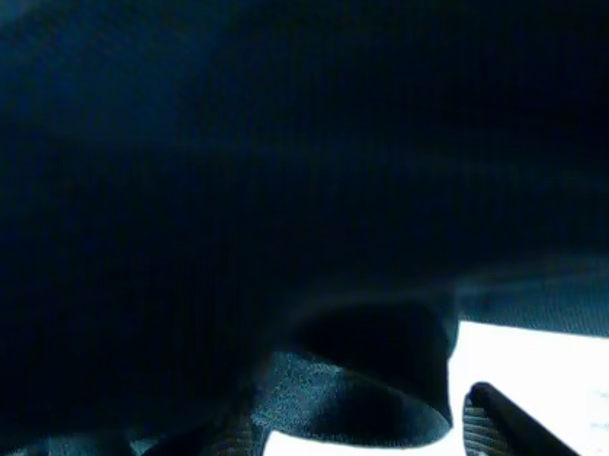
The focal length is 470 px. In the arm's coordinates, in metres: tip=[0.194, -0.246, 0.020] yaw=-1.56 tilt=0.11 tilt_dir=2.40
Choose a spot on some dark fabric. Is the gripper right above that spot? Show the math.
Dark fabric: pixel (210, 161)
Spot straight below the gripper: (361, 320)
Gap right in the picture ≈ -0.037 m
Gap up in the picture ≈ 0.037 m
Picture right, in the arm's axes = (cos(yaw), sin(yaw)) = (cos(-1.56), sin(-1.56)) = (0.011, -1.000)
Picture up, in the arm's axes = (-sin(yaw), cos(yaw)) = (1.000, 0.011)
Move = gap right * picture right + gap up * picture up = -0.037 * (0.011, -1.000) + 0.037 * (1.000, 0.011) = (0.037, 0.037) m
Goal = tip + move = (0.194, -0.246) + (0.037, 0.037) = (0.231, -0.209) m
Distance to move = sqrt(0.037^2 + 0.037^2) = 0.052 m
Lined up (within 0.02 m)? 0.052 >= 0.02, so no
